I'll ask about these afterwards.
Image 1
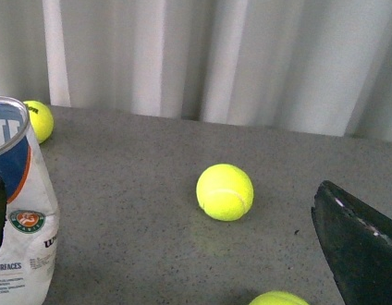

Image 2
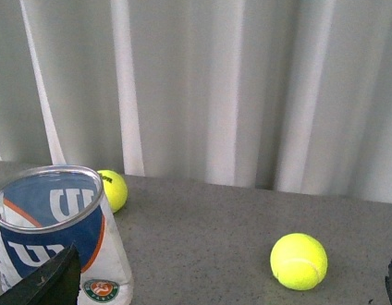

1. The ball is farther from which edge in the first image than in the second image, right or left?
Right
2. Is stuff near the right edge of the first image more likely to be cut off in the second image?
Yes
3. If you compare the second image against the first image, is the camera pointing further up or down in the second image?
Up
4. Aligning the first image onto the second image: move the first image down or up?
Down
